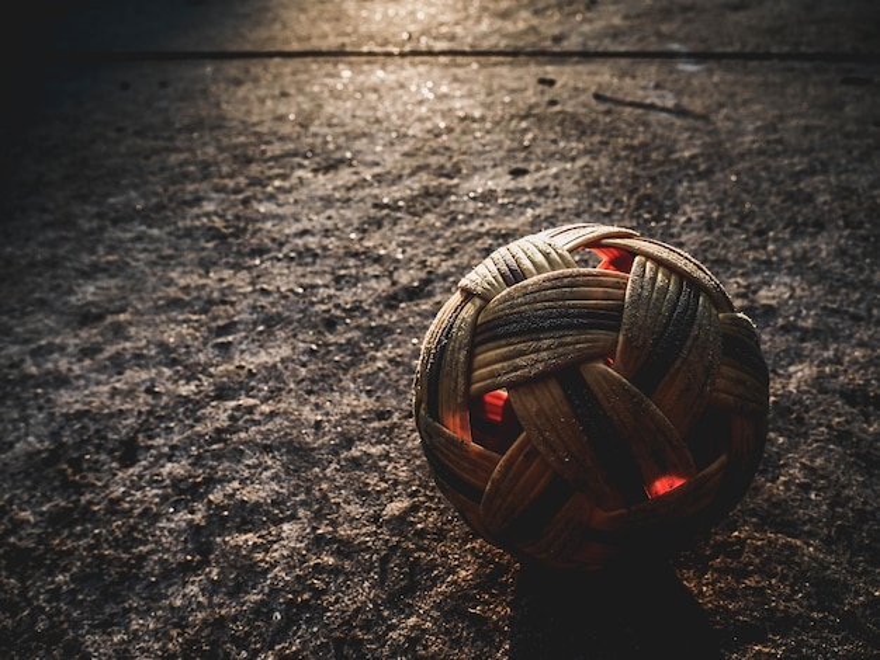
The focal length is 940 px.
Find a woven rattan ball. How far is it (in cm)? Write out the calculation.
Location: (591, 399)
Opposite edges: (416, 385), (765, 410)
Apparent size = sqrt((765 - 416)**2 + (410 - 385)**2) = 350 px
Physical size ~ 13.4 cm
Distance from the camera = focal length * physical size / apparent size = 940 * 13.4 / 350 = 36.0 cm
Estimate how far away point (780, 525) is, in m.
0.448
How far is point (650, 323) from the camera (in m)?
0.355
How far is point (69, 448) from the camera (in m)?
0.509
